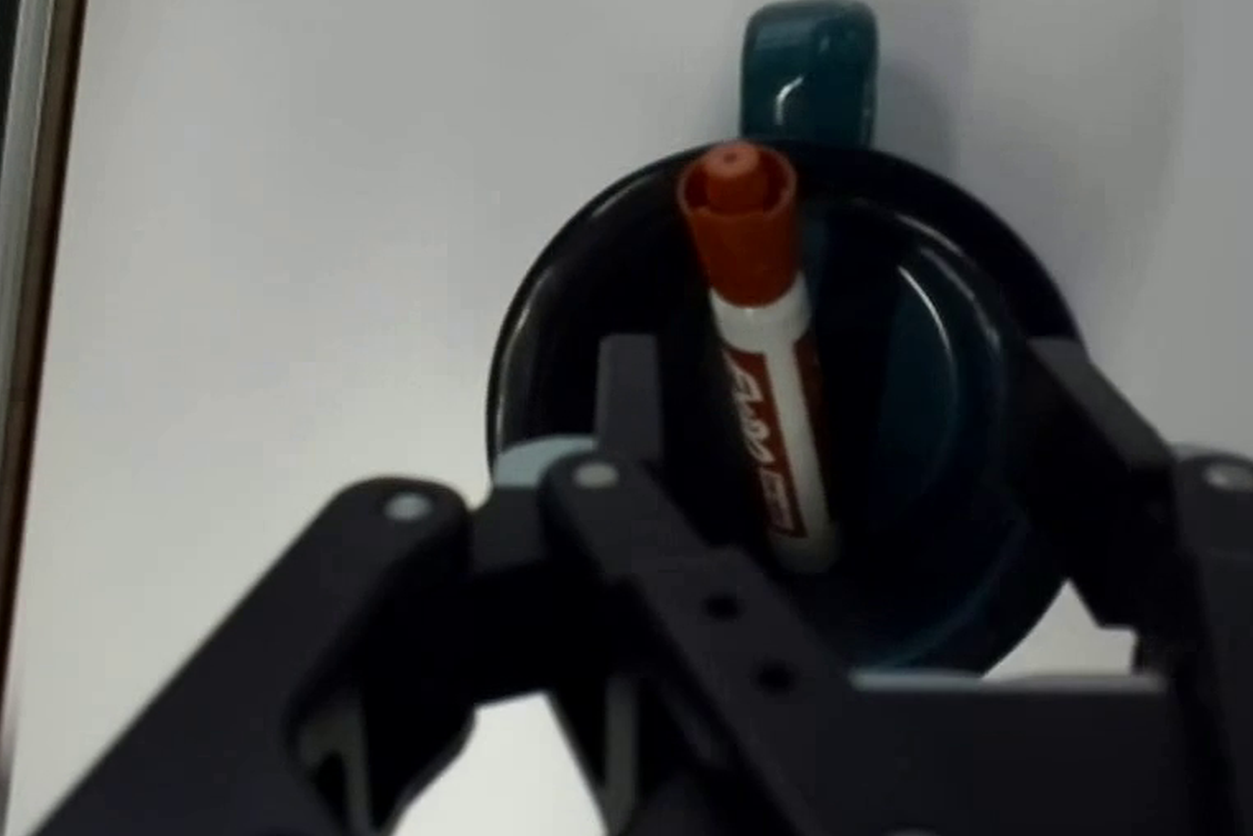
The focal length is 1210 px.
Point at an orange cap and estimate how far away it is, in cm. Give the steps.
Pixel: (732, 185)
Opposite edges: (688, 225), (797, 222)
Size in pixels = √((797 − 688)² + (225 − 222)²) = 109 px
Physical size ≈ 1.7 cm
Depth = focal length × physical size ÷ size in pixels = 1210 × 1.7 ÷ 109 = 18.9 cm
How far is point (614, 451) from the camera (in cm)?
13.1
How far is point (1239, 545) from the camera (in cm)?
11.0
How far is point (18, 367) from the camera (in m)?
0.33
